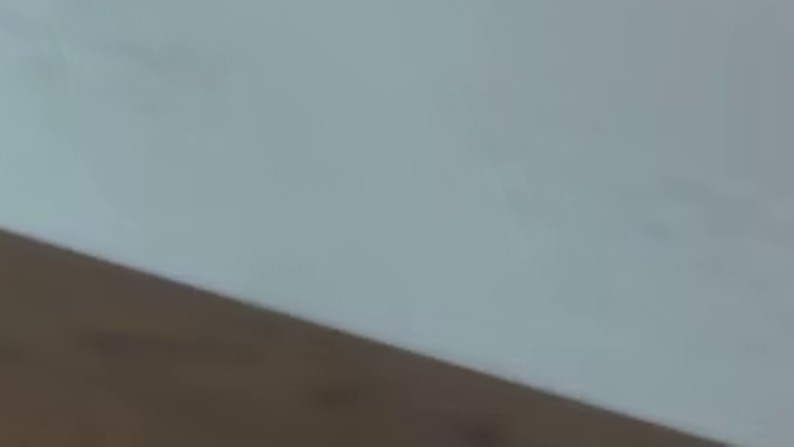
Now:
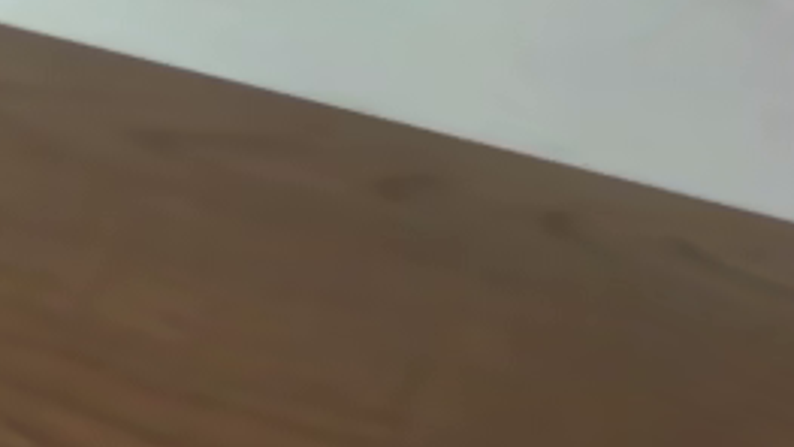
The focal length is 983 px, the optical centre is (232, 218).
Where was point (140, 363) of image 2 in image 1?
out of view
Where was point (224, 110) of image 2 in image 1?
[173, 313]
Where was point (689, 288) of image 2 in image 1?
out of view
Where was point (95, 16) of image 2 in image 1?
[54, 215]
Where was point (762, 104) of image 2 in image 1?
[678, 327]
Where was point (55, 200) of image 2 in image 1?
[5, 404]
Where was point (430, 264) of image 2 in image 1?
out of view
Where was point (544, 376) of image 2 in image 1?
out of view
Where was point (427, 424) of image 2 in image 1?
out of view
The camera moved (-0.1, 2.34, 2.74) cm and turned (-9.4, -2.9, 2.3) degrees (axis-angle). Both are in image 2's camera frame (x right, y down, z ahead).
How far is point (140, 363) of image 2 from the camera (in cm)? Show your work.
In image 1: out of view, so can't triangulate
Estimated depth ~ 37.7 cm
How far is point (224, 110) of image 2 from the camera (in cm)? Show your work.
In image 1: (173, 313)
Lens distortion: small
With the camera's turn undone = (173, 313) rotated by (9.4, 2.9, -2.3) degrees = (224, 153)
Disparity in y = 153 - 110 = 43 px
Pixels from centre = 153 - 218 = -65 px
Depth = (focal length * move down - pixels from centre * move ahead) / disparity = (983 * 2.34 - (-65) * 2.74) / 43 = (2300.22 - (-178.1)) / 43 = 2478.32 / 43 = 57.6 cm
